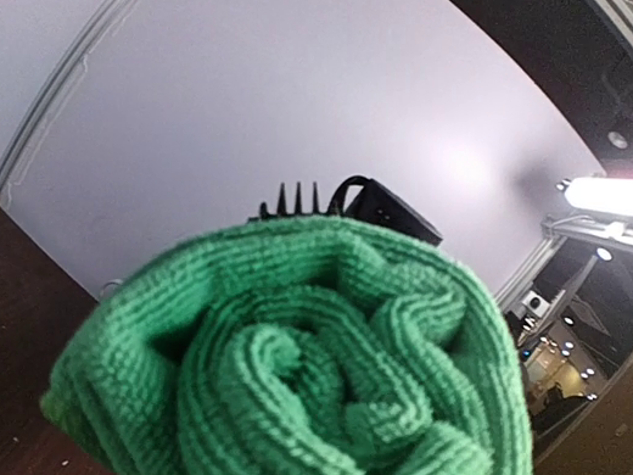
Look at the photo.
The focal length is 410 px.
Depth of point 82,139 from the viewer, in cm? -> 75.5
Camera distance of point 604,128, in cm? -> 205.7
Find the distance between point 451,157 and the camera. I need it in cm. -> 78.0
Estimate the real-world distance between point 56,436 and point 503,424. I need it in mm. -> 542
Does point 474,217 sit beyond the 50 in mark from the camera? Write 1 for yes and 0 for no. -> 0
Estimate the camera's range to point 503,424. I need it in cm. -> 6.6
